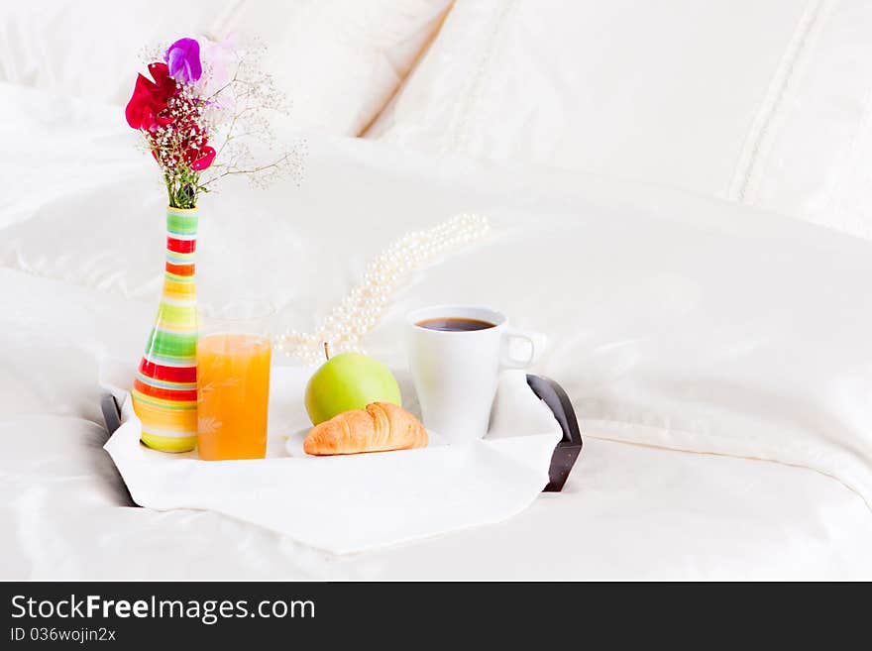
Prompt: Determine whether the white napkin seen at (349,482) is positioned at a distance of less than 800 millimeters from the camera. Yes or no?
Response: No.

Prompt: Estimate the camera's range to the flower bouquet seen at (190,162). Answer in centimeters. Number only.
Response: 128.8

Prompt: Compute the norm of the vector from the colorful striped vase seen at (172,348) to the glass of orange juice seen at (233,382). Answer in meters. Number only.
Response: 0.064

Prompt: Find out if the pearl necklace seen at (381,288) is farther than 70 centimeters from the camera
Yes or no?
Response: Yes.

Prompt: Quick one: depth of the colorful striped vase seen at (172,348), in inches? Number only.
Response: 53.1

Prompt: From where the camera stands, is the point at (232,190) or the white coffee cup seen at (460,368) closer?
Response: white coffee cup seen at (460,368)

